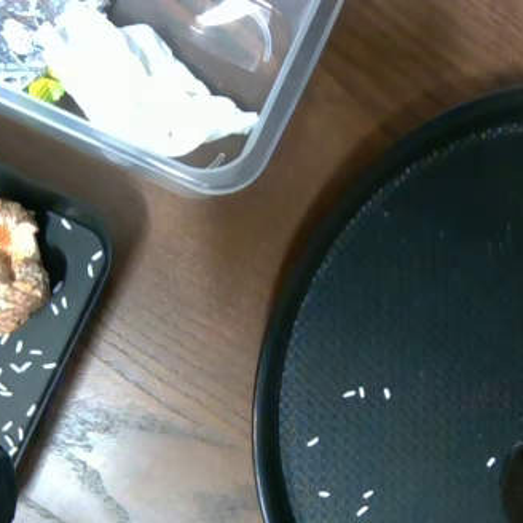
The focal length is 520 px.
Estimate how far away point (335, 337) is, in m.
0.28
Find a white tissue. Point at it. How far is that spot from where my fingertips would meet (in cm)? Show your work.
Where the fingertips would meet: pixel (256, 471), depth ≈ 9.5 cm
White tissue: pixel (137, 93), depth ≈ 24.3 cm
Ahead = object depth - fingertip depth = 24.3 - 9.5 = 14.8 cm
Right of the fingertips ≈ -5.7 cm
Down from the fingertips ≈ -12.5 cm
Straight-line distance = sqrt(ahead^2 + right^2 + down^2) = sqrt(14.8^2 + (-5.7)^2 + (-12.5)^2) = 20.2 cm
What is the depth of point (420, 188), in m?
0.28
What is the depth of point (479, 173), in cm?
28.8
